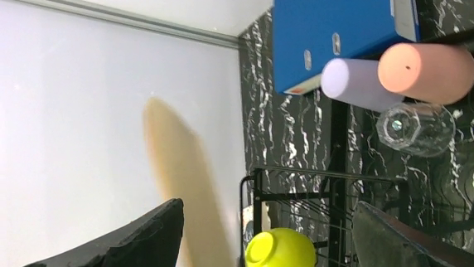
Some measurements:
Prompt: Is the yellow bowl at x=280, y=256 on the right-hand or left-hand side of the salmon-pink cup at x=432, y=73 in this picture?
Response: Left.

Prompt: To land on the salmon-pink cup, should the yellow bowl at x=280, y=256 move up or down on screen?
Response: Up.

